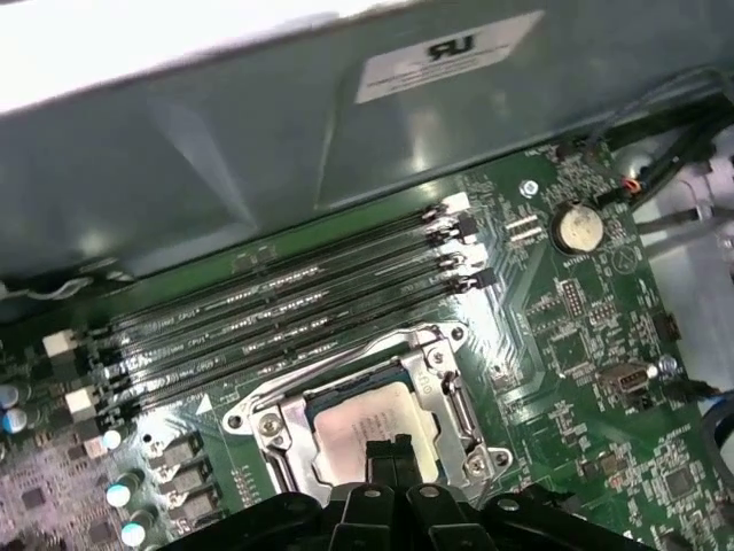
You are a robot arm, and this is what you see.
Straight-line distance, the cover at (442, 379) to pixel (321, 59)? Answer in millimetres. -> Approximately 141 millimetres
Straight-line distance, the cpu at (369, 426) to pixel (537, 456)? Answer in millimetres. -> Approximately 76 millimetres
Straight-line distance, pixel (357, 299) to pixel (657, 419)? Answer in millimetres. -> Approximately 146 millimetres
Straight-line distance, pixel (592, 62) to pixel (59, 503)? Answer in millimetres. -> Approximately 220 millimetres
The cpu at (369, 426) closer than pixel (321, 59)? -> No
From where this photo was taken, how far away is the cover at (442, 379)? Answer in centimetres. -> Approximately 18.0 centimetres
